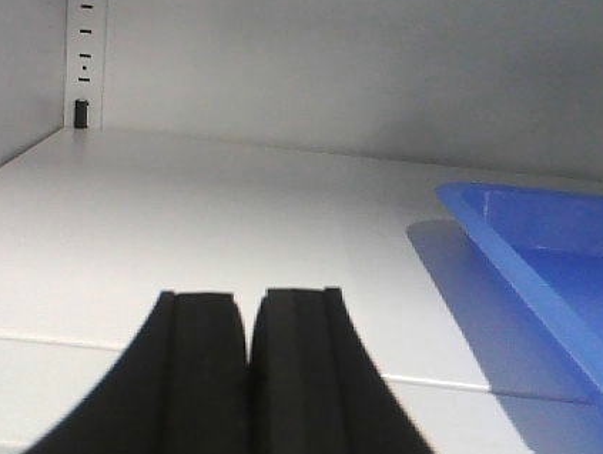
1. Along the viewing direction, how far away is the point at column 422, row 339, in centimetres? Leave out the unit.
28.2
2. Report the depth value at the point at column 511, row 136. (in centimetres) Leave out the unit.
58.8
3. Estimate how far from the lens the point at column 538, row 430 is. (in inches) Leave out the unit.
9.2
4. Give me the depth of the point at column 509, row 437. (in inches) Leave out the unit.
9.0
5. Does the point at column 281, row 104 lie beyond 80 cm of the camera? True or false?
False
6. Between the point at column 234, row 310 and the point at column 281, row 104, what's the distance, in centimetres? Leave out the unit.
47.7
